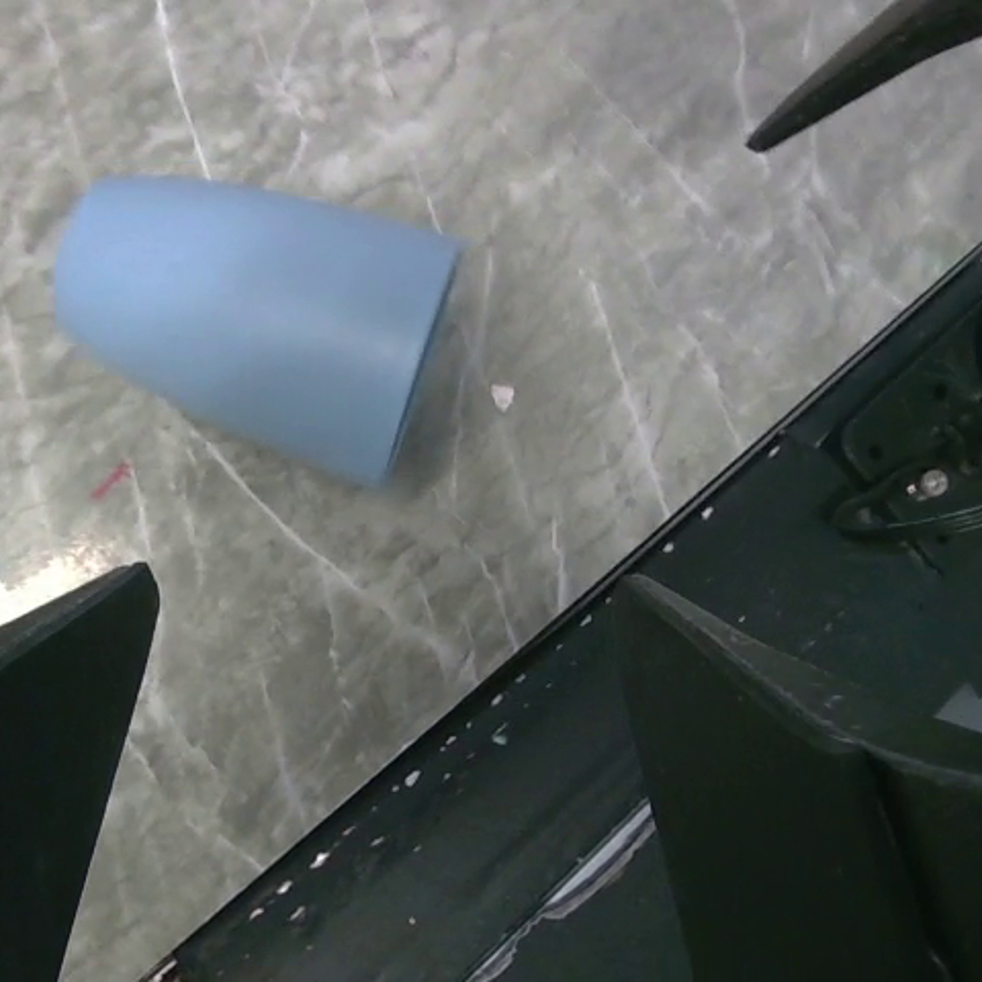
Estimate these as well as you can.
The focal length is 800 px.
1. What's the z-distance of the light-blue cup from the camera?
Approximately 21.0 centimetres.
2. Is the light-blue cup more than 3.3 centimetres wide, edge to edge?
Yes.
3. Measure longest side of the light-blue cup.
Approximately 10.5 centimetres.
